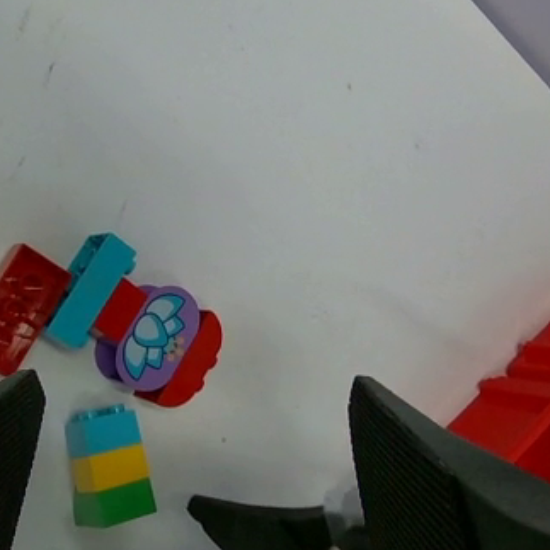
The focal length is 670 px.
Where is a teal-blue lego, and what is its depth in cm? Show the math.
Pixel: (103, 264)
Edge pixels: (56, 341), (118, 239)
Span in the image = sqrt((118 - 56)**2 + (341 - 239)**2) = 119 px
Physical span ~ 6.4 cm
Depth = focal length * physical span / span in the image = 670 * 6.4 / 119 = 36.0 cm
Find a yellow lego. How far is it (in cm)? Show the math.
Pixel: (113, 469)
Edge pixels: (74, 478), (146, 461)
Span in the image = sqrt((146 - 74)**2 + (478 - 461)**2) = 74 px
Physical span ~ 4.1 cm
Depth = focal length * physical span / span in the image = 670 * 4.1 / 74 = 37.1 cm
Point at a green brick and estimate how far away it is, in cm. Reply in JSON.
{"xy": [109, 508], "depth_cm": 35.3}
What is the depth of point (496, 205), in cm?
58.3
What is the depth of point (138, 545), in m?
0.41
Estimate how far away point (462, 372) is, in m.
0.57
